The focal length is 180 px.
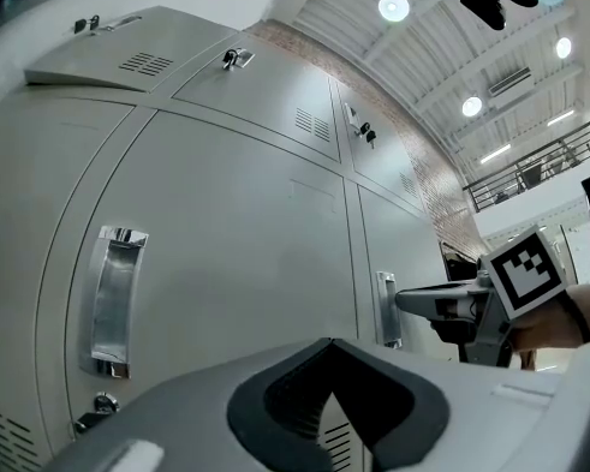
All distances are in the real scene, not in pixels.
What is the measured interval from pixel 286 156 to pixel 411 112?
17.282 ft

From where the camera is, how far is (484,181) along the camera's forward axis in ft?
11.19

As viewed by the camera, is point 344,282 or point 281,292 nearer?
point 281,292

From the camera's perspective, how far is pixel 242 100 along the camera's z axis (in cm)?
23.7

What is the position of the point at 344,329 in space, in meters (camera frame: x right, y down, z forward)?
(0.049, 0.098, 0.168)

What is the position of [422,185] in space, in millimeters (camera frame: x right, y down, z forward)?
(1387, -589, 1678)

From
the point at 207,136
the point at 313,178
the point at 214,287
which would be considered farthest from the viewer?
the point at 313,178

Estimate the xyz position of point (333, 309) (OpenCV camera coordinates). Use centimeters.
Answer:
(3.8, 7.5, 17.3)

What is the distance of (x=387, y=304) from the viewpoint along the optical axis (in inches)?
8.28

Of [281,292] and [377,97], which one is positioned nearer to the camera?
[281,292]

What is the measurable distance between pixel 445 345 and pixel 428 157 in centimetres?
326.9

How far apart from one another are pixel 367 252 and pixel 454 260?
106.8 centimetres

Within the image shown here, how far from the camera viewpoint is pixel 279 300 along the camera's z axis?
154 mm

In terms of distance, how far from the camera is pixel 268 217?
0.18 m

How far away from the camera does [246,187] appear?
0.608ft

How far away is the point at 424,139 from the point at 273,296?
4.37 meters

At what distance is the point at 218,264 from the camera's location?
0.14 meters

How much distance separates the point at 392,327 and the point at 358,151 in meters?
0.32

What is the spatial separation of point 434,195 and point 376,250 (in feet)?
7.49

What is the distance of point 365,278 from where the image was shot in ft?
0.69

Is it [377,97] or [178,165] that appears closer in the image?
[178,165]

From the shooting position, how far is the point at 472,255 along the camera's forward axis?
6.570 feet

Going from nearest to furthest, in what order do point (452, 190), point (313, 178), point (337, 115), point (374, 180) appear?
point (313, 178) → point (374, 180) → point (337, 115) → point (452, 190)
